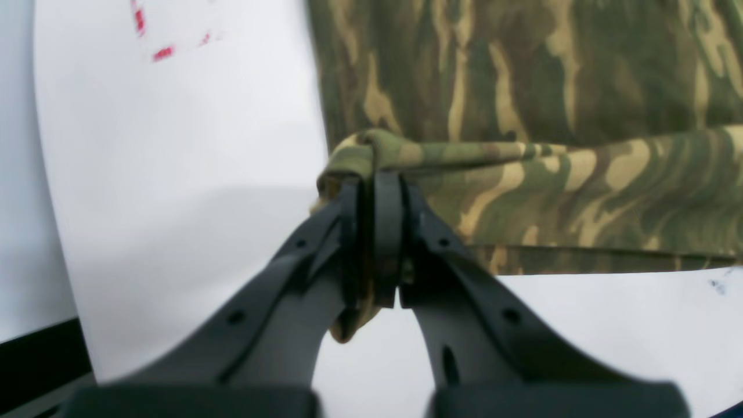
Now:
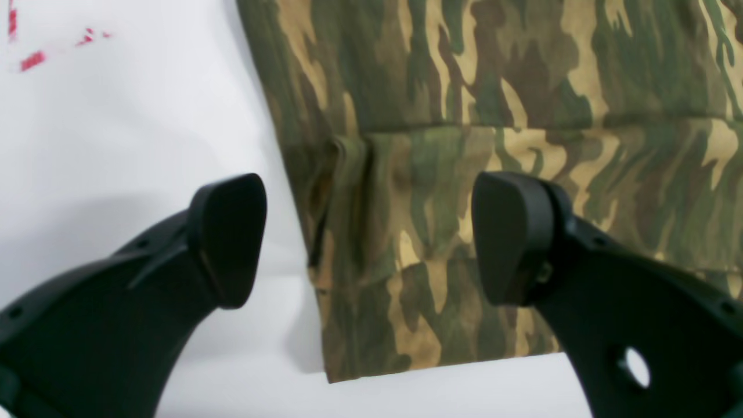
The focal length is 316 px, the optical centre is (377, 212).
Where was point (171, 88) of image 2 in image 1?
[257, 67]
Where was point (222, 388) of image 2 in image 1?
hidden
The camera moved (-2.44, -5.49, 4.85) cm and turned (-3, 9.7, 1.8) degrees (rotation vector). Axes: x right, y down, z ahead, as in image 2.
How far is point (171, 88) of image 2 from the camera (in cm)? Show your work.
Match in image 1: (257, 67)
Lens distortion: small
Corrected for the turn = (257, 67) rotated by (3, -9.7, -1.8) degrees = (181, 38)
Shift in y = 38 - 88 = -50 px
Pixels from centre = 38 - 212 = -174 px
Depth = (focal length · move down - pixels from centre · move ahead) / shift = (316 · (-5.49) - (-174) · 4.85) / (-50) = (-1734.84 - (-843.9)) / (-50) = -890.94 / (-50) = 17.8 cm
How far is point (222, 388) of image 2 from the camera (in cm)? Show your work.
Match in image 1: hidden, so can't triangulate
Depth ≈ 20.6 cm
